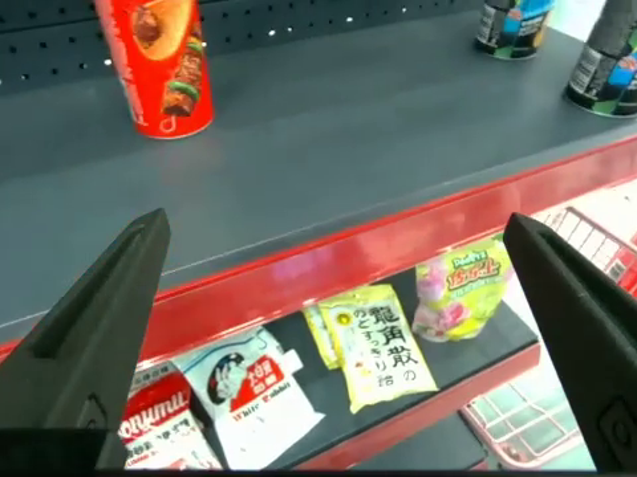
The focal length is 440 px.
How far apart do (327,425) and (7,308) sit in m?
0.47

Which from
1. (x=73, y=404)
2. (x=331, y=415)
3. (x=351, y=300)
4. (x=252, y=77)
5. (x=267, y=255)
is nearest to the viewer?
(x=73, y=404)

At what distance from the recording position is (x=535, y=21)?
17.26 inches

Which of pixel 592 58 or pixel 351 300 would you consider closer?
pixel 592 58

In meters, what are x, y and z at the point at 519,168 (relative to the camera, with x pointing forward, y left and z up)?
(0.318, -0.144, 0.050)

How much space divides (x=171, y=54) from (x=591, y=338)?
30.7 cm

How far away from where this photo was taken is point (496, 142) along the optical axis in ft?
1.11

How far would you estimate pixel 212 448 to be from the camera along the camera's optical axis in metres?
0.56

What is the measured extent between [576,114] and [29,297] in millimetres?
421

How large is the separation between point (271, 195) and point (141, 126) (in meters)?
0.14

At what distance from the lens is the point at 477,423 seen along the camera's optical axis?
98.9cm

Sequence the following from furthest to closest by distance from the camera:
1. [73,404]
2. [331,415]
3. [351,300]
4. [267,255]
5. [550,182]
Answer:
1. [351,300]
2. [331,415]
3. [550,182]
4. [267,255]
5. [73,404]

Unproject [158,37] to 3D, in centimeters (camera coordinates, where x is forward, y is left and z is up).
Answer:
(29.4, 10.9, 13.7)

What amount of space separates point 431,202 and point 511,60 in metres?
0.27

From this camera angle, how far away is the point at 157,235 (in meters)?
0.12

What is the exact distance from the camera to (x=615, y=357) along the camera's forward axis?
8.5cm

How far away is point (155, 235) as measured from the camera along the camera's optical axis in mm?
121

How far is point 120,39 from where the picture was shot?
0.30 meters

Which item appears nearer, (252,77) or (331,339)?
(252,77)

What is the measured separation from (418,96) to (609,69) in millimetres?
152

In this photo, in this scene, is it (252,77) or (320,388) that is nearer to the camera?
(252,77)

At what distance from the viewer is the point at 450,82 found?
1.376ft

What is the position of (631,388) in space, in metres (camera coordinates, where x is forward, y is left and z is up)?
(0.080, -0.057, -0.027)
